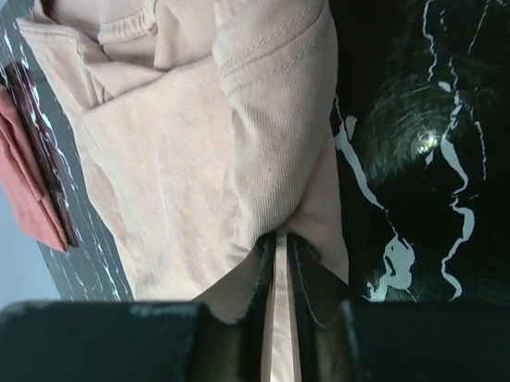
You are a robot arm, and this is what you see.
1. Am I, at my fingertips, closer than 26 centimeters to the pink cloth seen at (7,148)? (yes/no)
no
